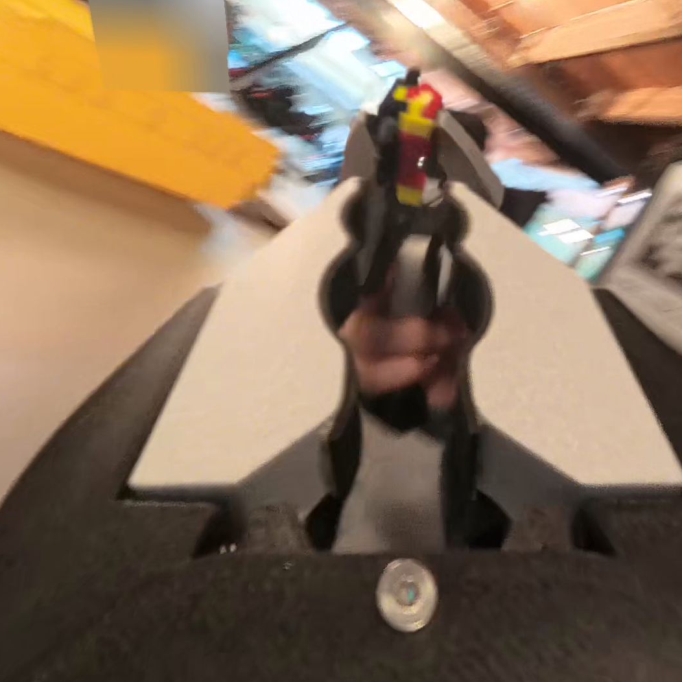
Operator: Pick the nearer of point x=203, y=353 and point x=561, y=513.
Robot: Point x=561, y=513.
Operator: How far from the camera would you say point x=264, y=391 is? Use millimetres.
Robot: Around 80 mm.
Operator: depth from camera for point x=41, y=405
Use millimetres.
Robot: Around 210 mm.
Operator: Let me know the depth of point x=63, y=377. Use millimetres.
Robot: Around 228 mm.
Operator: Distance of point x=592, y=346 from the lens? Use millimetres.
Robot: Around 80 mm.
Operator: Point x=173, y=476 — depth? Use millimetres.
Robot: Around 72 mm.
Operator: Measure point x=561, y=513 to point x=41, y=405, straight line. Use millimetres.
Robot: Around 194 mm.
